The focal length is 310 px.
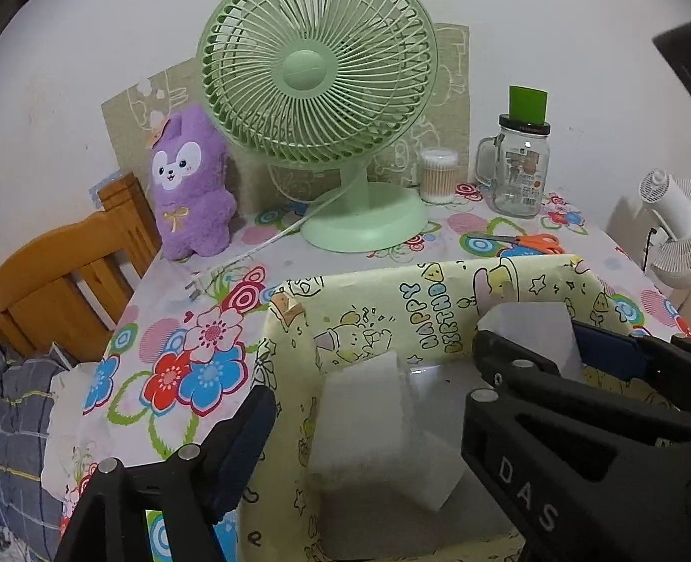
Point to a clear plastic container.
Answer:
(439, 180)

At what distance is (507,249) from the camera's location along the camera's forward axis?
13.13 inches

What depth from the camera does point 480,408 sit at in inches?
2.40

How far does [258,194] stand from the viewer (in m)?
0.486

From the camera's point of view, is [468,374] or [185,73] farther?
[185,73]

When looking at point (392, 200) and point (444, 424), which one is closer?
point (444, 424)

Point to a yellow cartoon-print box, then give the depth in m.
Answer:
(367,305), 0.177 m

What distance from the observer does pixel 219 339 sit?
28.5 centimetres

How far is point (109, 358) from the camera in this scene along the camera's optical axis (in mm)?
288

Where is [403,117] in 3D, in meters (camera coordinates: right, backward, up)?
(0.050, -0.252, 0.152)

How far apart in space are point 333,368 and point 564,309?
6.05 inches

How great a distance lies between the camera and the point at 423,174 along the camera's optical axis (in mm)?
425

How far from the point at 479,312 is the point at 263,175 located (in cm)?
40.6

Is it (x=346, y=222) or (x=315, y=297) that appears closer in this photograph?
(x=315, y=297)

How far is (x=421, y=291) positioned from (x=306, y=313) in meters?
0.068

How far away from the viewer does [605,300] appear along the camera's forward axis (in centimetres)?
13.1

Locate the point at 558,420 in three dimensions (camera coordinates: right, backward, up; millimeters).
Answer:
(46, -50, -29)

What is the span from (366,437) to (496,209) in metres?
0.381

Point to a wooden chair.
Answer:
(60, 285)

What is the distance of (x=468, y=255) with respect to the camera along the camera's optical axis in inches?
13.03
